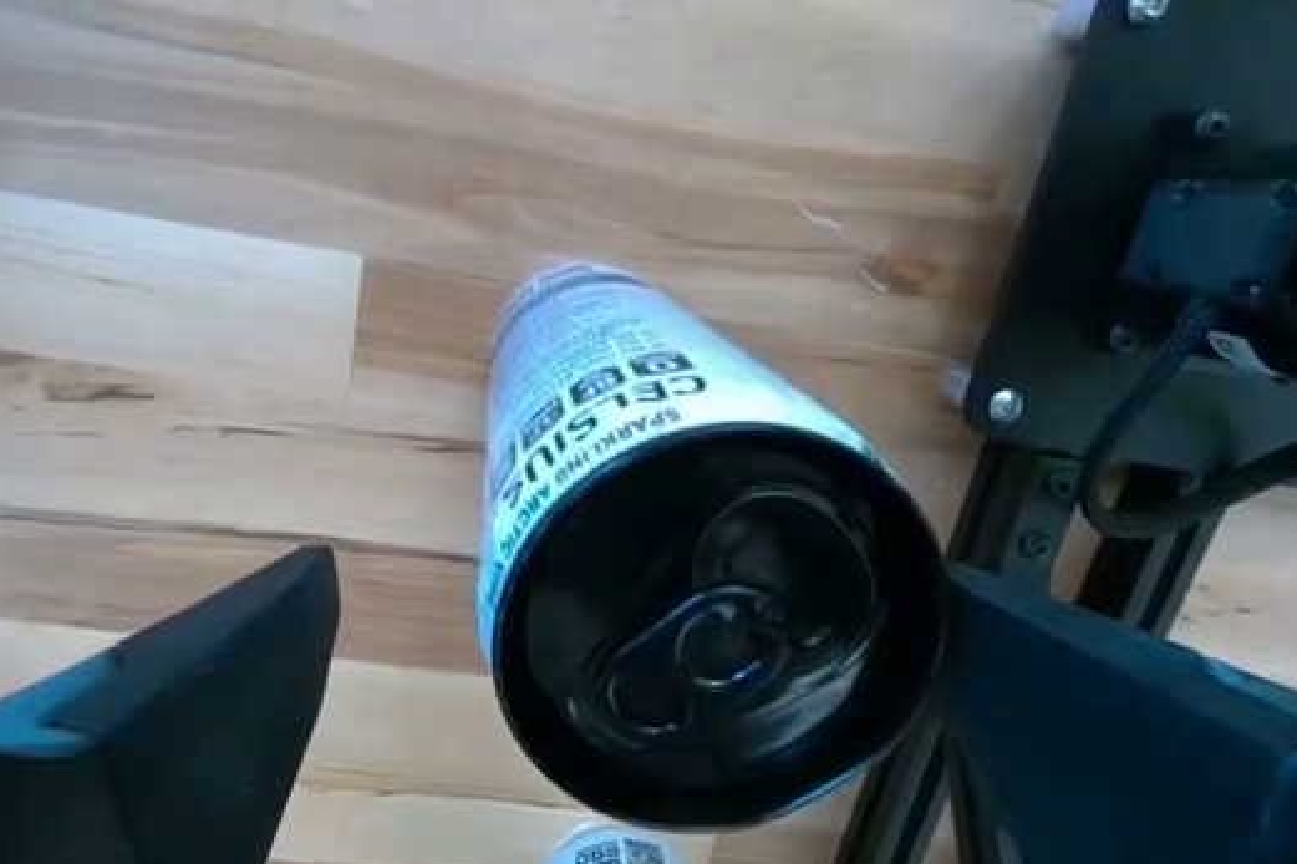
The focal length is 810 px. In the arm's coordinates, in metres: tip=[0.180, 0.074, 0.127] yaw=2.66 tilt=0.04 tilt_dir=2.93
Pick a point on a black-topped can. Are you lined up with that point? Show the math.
Black-topped can: pixel (703, 626)
Spot straight below the gripper: (646, 586)
Error right in the image ≈ 0.004 m
Error up in the image ≈ 0.002 m
Image right, in the arm's axes = (cos(yaw), sin(yaw)) = (cos(2.66), sin(2.66)) = (-0.886, 0.463)
Image up, in the arm's axes = (-sin(yaw), cos(yaw)) = (-0.463, -0.886)
Move = error right * image right + error up * image up = 0.004 * (-0.886, 0.463) + 0.002 * (-0.463, -0.886) = (-0.004, 0.000) m
Target = tip + move = (0.180, 0.074) + (-0.004, 0.000) = (0.176, 0.074) m
Distance to move = sqrt((-0.004)^2 + 0.000^2) = 0.004 m
Lined up (within 0.02 m)? 0.004 < 0.02, so yes
